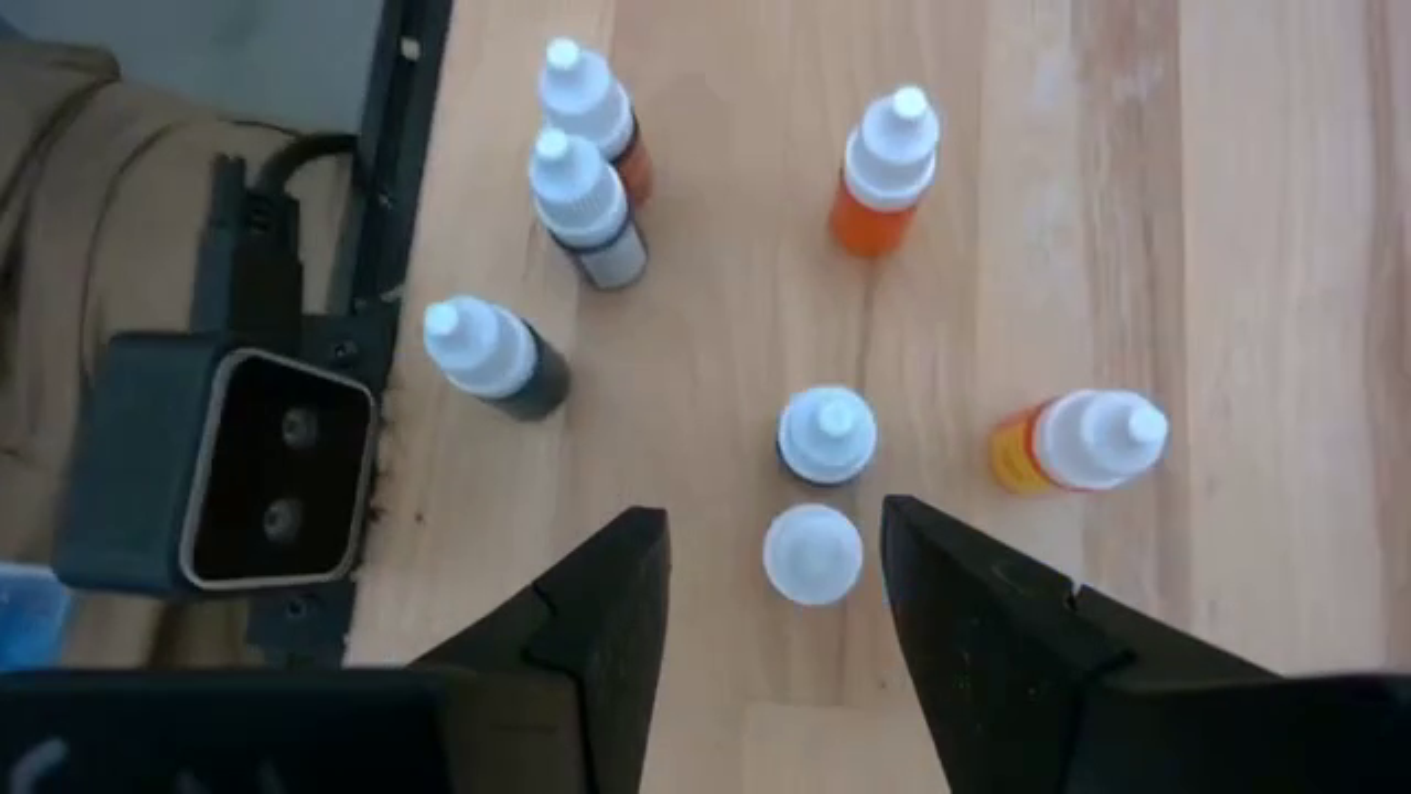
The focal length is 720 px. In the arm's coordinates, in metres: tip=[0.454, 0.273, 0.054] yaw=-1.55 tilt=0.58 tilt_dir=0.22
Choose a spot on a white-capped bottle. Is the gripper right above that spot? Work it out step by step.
White-capped bottle: pixel (810, 554)
Spot straight below the gripper: (779, 525)
Offset right in the picture: about 0.005 m
Offset up in the picture: about -0.004 m
Picture right, in the arm's axes = (cos(yaw), sin(yaw)) = (cos(-1.55), sin(-1.55)) = (0.021, -1.000)
Picture up, in the arm's axes = (-sin(yaw), cos(yaw)) = (1.000, 0.021)
Move = offset right * picture right + offset up * picture up = 0.005 * (0.021, -1.000) + (-0.004) * (1.000, 0.021) = (-0.004, -0.005) m
New position = tip + move = (0.454, 0.273) + (-0.004, -0.005) = (0.450, 0.268) m
Distance to move = sqrt((-0.004)^2 + (-0.005)^2) = 0.006 m
Lined up (within 0.02 m)? 0.006 < 0.02, so yes
